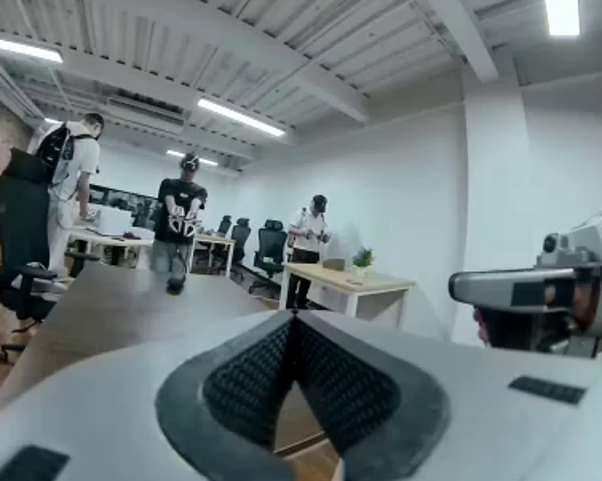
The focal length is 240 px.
Identify whichever of pixel (x=321, y=206) and pixel (x=503, y=200) lies farther from the camera. pixel (x=321, y=206)
how far is pixel (x=321, y=206) from pixel (x=510, y=226) in real life
I need it in m. 2.10
Depth of pixel (x=457, y=131) from the viewer? I need it in m. 2.01
Distance from camera to pixel (x=224, y=125): does it exceed 7 meters? Reply YES or NO. NO
For pixel (x=313, y=238) and pixel (x=431, y=293), how much farther from the camera is the first? I need it in m. 0.93
Distance of pixel (x=224, y=125) relative to pixel (x=313, y=238)? I need it in m. 2.94
